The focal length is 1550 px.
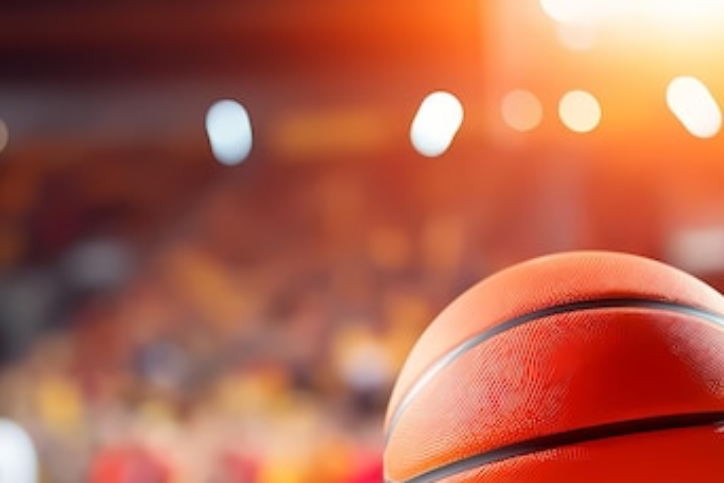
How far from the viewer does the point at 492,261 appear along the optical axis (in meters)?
10.5

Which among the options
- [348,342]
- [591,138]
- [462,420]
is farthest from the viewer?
[591,138]

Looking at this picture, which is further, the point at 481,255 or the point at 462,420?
the point at 481,255

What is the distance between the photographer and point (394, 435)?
2038 millimetres

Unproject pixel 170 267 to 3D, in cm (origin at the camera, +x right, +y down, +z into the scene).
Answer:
(-137, 19, 1113)

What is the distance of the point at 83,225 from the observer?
1179 centimetres

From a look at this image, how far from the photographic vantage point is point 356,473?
7438mm

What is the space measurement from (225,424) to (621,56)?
4561mm

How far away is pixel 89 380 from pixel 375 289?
2.04 m

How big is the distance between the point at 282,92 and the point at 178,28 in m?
1.02

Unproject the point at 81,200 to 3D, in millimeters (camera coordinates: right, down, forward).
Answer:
(-2191, -322, 12158)

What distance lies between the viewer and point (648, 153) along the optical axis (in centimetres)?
1138

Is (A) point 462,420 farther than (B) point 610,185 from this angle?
No

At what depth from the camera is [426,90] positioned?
1274 centimetres

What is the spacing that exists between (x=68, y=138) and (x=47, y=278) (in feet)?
7.71

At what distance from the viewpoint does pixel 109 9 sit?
40.1 ft

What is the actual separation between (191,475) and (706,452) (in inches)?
247

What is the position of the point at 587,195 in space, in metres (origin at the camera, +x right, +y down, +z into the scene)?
(1.61, -0.32, 11.11)

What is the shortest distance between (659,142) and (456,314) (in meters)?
9.65

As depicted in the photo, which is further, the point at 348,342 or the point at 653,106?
the point at 653,106

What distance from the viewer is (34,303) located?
1069cm

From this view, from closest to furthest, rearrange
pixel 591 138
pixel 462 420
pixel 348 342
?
pixel 462 420 < pixel 348 342 < pixel 591 138

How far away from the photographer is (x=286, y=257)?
11.1 m
